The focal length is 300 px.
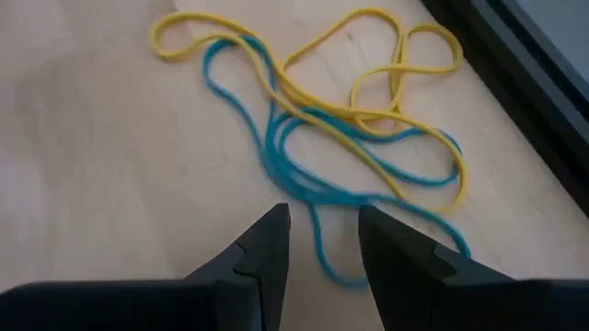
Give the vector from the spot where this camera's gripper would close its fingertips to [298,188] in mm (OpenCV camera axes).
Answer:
(-9, -11, 9)

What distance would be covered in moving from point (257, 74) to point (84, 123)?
7.5 centimetres

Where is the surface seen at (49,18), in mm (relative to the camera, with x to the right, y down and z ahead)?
(-112, -68, 135)

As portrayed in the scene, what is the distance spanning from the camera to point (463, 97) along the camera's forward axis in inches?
5.38

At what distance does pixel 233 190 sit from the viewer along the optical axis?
118 millimetres

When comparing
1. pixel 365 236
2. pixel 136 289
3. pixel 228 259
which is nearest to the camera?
pixel 136 289

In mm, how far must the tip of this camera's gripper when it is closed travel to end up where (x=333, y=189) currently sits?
15

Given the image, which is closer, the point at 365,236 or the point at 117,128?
the point at 365,236

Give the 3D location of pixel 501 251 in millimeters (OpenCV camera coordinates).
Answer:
(83, 33, 119)

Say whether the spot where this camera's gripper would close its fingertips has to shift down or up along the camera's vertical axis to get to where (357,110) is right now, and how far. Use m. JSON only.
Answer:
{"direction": "up", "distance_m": 0.043}

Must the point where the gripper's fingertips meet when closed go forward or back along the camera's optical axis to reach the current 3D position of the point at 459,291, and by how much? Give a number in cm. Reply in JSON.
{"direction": "back", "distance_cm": 5.7}

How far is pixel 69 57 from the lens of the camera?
0.130 meters

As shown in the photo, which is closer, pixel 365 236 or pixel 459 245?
pixel 365 236

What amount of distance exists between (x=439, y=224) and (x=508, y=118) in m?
0.062

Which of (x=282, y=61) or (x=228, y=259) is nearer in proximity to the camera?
(x=228, y=259)

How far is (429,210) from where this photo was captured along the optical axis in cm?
12.1

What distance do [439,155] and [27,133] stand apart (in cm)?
17.1

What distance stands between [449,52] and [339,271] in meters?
0.115

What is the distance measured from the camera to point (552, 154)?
0.417ft

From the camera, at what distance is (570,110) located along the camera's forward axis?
0.119 m

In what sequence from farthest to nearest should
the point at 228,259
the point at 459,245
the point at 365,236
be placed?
the point at 459,245
the point at 365,236
the point at 228,259

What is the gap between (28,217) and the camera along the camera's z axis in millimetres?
110

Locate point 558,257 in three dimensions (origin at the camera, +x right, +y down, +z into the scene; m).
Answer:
(0.106, 0.036, 0.119)

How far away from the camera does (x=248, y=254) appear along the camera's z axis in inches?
2.69

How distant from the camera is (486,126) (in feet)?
0.438

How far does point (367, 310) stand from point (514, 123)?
106mm

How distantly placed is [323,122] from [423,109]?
4.7 cm
